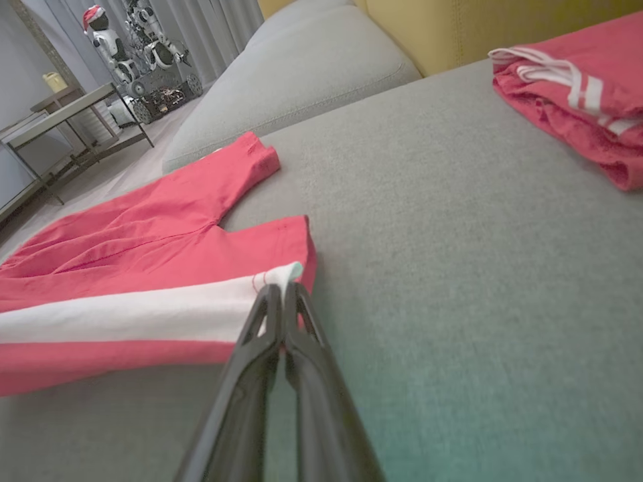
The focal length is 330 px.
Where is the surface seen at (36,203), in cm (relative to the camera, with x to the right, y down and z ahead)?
(-215.0, -29.9, 223.9)

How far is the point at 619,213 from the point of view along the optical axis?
178 millimetres

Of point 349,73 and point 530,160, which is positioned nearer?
point 530,160

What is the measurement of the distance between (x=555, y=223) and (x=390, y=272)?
86 mm

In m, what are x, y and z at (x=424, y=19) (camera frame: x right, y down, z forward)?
(0.169, -0.368, 0.595)

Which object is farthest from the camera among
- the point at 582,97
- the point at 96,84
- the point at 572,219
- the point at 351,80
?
the point at 96,84

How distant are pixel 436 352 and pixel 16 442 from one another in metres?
0.277

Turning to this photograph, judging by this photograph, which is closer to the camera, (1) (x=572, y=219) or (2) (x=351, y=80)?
(1) (x=572, y=219)

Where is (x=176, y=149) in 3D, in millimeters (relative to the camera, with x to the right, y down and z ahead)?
(-313, -198, 694)

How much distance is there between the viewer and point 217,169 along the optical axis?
338 millimetres

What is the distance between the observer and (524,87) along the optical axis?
0.273m

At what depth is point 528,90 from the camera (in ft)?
0.865

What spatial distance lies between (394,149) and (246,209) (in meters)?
0.131

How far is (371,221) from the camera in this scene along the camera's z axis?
0.737 ft

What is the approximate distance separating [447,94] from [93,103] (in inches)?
91.15

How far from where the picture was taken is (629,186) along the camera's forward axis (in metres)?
0.180

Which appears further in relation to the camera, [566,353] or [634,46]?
[634,46]

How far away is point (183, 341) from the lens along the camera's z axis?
4.88 inches

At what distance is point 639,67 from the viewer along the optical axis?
21.6 centimetres

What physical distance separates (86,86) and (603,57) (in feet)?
13.866

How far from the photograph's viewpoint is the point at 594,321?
0.479ft

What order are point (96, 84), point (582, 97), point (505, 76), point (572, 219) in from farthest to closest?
point (96, 84)
point (505, 76)
point (582, 97)
point (572, 219)

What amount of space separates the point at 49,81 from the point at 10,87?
30.1 cm
